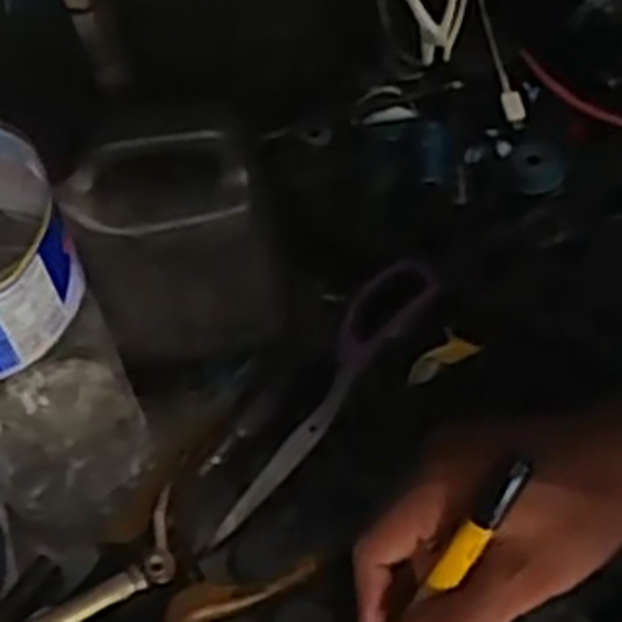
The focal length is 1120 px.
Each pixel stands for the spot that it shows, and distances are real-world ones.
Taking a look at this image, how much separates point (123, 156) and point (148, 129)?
0.72 inches

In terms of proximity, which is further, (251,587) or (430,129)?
(430,129)

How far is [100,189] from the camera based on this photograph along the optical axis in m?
0.526

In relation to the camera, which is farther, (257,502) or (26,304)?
(257,502)

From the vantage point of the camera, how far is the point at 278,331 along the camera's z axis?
0.636 m

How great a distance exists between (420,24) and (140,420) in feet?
0.930

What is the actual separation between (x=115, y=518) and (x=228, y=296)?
139 millimetres

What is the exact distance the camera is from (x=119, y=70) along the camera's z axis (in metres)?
0.576

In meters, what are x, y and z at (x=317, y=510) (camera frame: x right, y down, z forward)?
(0.004, 0.104, 0.579)

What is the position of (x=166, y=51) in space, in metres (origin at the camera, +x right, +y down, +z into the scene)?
(-0.075, -0.134, 0.580)

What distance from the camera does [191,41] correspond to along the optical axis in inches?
23.19

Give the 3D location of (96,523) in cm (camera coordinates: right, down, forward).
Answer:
(-11.8, 11.7, 61.1)

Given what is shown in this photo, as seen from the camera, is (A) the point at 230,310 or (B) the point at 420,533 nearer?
(B) the point at 420,533

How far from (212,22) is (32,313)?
0.750 feet

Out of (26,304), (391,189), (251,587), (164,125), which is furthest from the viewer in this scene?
(391,189)

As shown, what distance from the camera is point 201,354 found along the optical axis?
2.135 ft

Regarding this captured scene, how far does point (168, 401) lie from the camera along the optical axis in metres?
0.644

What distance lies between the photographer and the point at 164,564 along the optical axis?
57.9cm

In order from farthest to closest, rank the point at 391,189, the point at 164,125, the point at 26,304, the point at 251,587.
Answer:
the point at 391,189, the point at 251,587, the point at 164,125, the point at 26,304

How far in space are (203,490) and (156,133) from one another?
0.711 feet

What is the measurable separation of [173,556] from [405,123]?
29.0 centimetres

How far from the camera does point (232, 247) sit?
0.556 metres

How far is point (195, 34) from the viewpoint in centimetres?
58.8
